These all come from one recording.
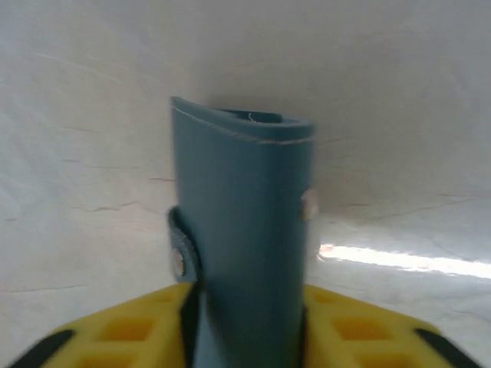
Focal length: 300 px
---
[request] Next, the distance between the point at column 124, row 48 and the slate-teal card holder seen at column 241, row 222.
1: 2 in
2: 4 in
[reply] 2: 4 in
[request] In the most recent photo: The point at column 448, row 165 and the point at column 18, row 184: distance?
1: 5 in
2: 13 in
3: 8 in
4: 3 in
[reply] 3: 8 in
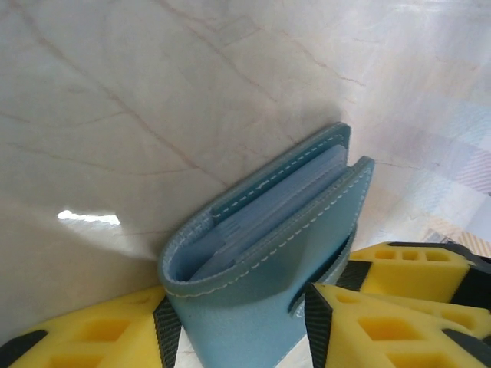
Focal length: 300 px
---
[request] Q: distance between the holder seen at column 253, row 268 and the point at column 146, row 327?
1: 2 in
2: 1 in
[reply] 2: 1 in
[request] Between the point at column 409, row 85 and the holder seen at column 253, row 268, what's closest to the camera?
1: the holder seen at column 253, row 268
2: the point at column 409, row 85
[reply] 1: the holder seen at column 253, row 268
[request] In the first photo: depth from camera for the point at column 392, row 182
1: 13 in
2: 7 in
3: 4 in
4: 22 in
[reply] 3: 4 in
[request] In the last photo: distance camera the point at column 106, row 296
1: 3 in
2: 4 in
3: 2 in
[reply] 1: 3 in
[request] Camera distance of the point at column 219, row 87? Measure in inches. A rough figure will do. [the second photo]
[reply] 3 in
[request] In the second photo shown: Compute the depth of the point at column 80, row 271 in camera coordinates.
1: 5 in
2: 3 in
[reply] 2: 3 in
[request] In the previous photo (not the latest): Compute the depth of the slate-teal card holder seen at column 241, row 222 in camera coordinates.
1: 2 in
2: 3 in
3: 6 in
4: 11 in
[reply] 2: 3 in
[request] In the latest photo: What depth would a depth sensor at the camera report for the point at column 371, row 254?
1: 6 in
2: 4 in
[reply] 1: 6 in
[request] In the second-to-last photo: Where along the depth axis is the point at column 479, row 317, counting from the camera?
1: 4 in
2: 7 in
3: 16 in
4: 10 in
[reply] 1: 4 in
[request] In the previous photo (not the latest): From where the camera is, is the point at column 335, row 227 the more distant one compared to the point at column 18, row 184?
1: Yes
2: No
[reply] 2: No
